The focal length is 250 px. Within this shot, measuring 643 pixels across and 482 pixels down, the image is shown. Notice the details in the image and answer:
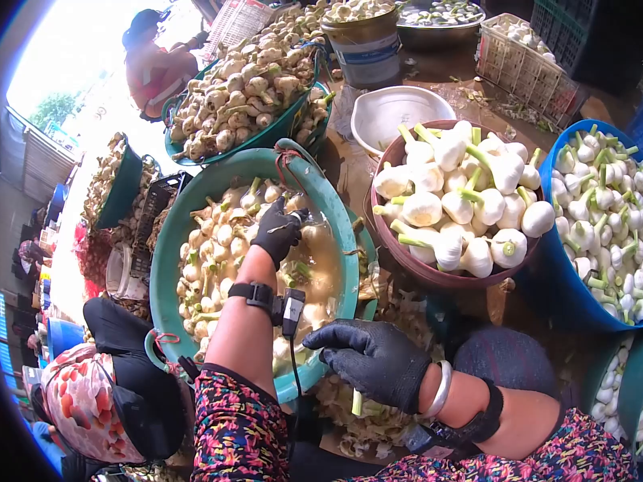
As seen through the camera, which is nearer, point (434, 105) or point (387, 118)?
point (434, 105)

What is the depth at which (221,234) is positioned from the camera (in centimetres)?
55.9

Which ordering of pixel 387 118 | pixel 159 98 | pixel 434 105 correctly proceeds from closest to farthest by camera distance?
pixel 434 105
pixel 387 118
pixel 159 98

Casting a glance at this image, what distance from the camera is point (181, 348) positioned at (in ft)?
1.573

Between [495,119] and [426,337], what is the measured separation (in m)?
0.903

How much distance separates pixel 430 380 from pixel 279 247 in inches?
11.11

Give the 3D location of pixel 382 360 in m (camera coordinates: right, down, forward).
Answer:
(0.047, 0.097, 0.179)

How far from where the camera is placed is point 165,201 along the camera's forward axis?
44.46 inches

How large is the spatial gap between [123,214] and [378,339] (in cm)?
126.2

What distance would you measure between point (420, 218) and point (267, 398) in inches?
12.25

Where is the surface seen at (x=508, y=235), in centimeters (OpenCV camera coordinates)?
(25.7, -0.8, 27.2)

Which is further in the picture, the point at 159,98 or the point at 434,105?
the point at 159,98

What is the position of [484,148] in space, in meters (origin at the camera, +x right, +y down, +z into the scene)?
(0.249, -0.146, 0.305)

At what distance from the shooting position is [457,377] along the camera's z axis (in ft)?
0.556

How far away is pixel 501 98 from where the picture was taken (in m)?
0.773

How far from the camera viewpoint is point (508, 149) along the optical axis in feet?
0.952

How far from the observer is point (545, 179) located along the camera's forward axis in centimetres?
34.3

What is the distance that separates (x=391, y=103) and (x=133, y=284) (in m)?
1.207

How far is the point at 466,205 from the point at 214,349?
37.2cm

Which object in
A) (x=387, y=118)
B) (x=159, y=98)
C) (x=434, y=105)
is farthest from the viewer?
(x=159, y=98)

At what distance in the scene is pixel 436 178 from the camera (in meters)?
0.322

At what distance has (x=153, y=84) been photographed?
37.55 inches
